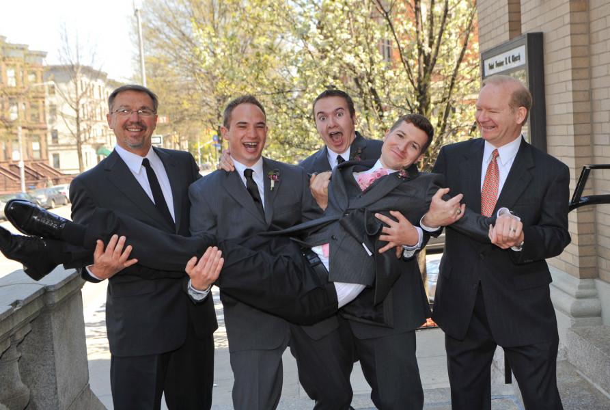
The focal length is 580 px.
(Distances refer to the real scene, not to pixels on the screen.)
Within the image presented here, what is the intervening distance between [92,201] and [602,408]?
3.60 m

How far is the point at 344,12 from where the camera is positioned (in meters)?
9.56

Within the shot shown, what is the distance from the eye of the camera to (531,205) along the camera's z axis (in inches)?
126

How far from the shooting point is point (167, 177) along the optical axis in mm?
3648

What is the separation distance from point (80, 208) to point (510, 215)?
2.35 metres

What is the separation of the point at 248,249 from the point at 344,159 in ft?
5.69

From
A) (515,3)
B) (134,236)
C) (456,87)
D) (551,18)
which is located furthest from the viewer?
(456,87)

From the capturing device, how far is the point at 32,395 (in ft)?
12.3

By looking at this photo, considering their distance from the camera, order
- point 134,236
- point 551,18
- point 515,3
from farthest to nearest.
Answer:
point 515,3 → point 551,18 → point 134,236

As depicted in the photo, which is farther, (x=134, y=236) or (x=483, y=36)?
(x=483, y=36)

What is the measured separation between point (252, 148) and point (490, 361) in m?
1.91

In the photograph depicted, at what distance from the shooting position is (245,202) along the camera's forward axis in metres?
3.33

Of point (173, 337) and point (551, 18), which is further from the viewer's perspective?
point (551, 18)

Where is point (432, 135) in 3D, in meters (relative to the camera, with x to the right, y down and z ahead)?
(0.79, -0.43, 3.55)

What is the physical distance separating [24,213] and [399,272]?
196 centimetres

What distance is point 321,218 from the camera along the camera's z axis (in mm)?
3301

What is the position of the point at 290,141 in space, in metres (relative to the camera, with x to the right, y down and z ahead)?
(-0.27, -1.22, 10.99)

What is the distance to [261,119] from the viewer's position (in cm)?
353

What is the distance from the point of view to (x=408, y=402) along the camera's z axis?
125 inches

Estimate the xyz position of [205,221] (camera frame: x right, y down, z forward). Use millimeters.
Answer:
(-561, 91, 3258)

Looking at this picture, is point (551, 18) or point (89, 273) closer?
point (89, 273)

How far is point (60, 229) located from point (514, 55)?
4.96 meters

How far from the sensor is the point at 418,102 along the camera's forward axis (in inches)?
368
